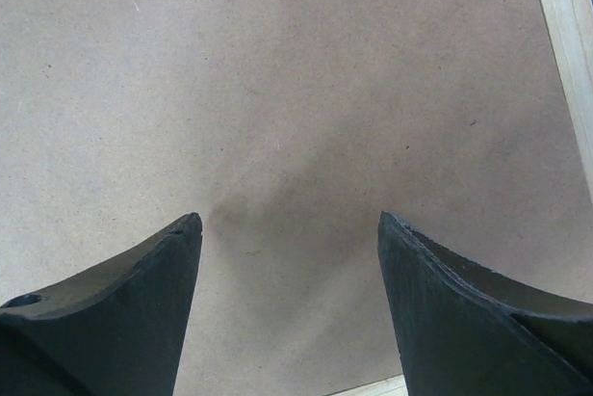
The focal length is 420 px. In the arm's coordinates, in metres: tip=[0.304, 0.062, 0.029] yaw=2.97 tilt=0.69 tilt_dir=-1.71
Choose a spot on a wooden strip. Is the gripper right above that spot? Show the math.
Wooden strip: at (570, 23)
Spot straight below the gripper: (289, 209)
Offset right in the picture ≈ 0.101 m
Offset up in the picture ≈ 0.070 m
Picture right, in the arm's axes = (cos(yaw), sin(yaw)) = (cos(2.97), sin(2.97)) = (-0.985, 0.171)
Picture up, in the arm's axes = (-sin(yaw), cos(yaw)) = (-0.171, -0.985)
Move = offset right * picture right + offset up * picture up = 0.101 * (-0.985, 0.171) + 0.070 * (-0.171, -0.985) = (-0.111, -0.052) m
Goal = tip + move = (0.304, 0.062) + (-0.111, -0.052) = (0.193, 0.010) m
Length of the move = sqrt((-0.111)^2 + (-0.052)^2) = 0.123 m
Lined up (within 0.02 m)? 0.123 >= 0.02, so no
